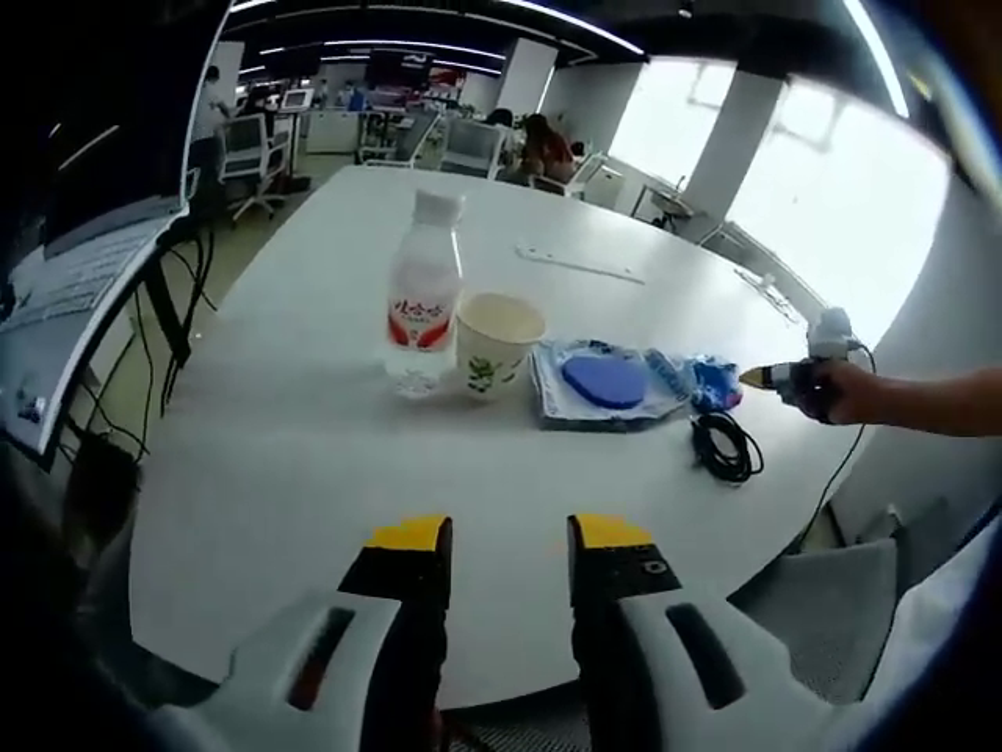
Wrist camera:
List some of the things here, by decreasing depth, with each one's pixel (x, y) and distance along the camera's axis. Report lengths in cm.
office chair: [674, 209]; 256.7 cm
office chair: [575, 187]; 235.3 cm
office chair: [473, 149]; 210.1 cm
office chair: [404, 154]; 167.7 cm
plastic package: [711, 383]; 41.6 cm
blue oval object: [609, 383]; 35.2 cm
black coiled cable: [736, 467]; 31.5 cm
plastic package: [559, 406]; 31.1 cm
white paper cup: [497, 332]; 29.6 cm
clear plastic bottle: [425, 287]; 20.6 cm

